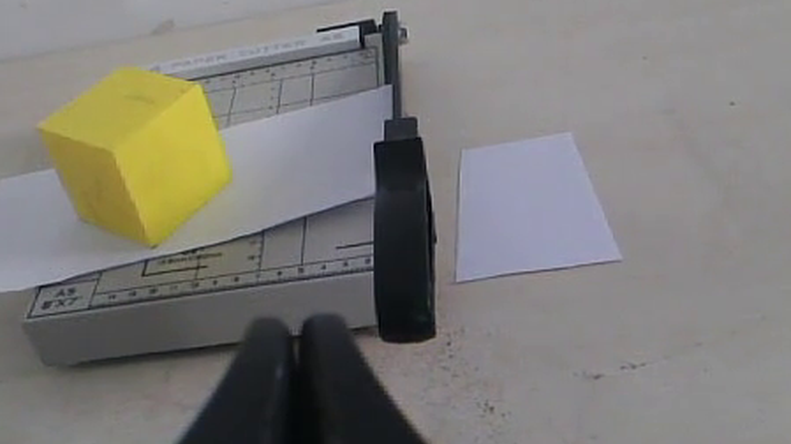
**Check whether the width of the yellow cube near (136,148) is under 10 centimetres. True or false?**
True

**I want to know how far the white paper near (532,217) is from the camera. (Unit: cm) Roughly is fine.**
44 centimetres

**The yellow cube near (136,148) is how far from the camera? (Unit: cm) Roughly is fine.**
40 centimetres

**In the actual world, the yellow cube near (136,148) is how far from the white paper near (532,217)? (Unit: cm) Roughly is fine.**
20 centimetres

